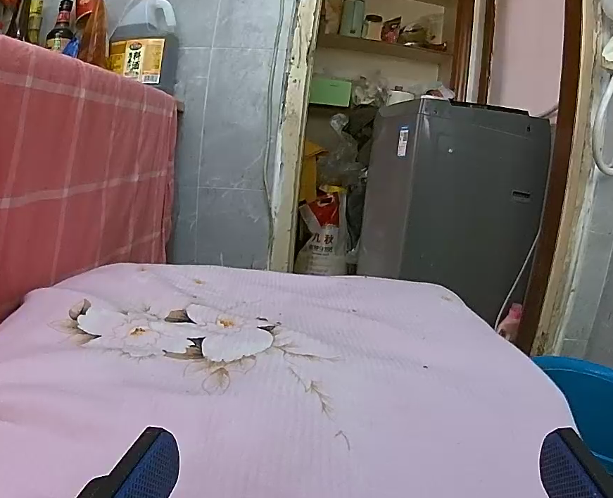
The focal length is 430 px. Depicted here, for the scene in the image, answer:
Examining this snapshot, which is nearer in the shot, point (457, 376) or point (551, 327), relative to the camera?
point (457, 376)

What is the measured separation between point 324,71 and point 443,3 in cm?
78.5

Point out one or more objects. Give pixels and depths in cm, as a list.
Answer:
- pink cloth (283, 468): 18.3 cm
- grey machine (452, 200): 127.5 cm

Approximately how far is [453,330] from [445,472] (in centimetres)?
19.0

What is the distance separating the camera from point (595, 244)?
0.920m

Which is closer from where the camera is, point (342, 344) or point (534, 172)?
point (342, 344)

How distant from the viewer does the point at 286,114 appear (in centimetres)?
86.1

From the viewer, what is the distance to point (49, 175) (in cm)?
37.9

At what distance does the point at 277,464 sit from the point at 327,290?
0.280m

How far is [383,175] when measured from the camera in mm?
1500

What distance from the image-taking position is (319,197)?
6.021 feet

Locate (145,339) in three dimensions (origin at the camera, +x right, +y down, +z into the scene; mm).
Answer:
(-120, 63, 298)

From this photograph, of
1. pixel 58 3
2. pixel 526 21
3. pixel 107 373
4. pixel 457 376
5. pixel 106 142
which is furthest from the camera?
pixel 526 21

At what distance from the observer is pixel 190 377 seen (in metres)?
0.249

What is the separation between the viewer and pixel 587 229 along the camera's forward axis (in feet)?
3.010

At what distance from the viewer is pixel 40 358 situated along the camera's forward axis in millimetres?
248

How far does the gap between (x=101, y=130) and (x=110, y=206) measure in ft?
0.368

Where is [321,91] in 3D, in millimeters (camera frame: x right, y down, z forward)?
(57, -727, 1905)
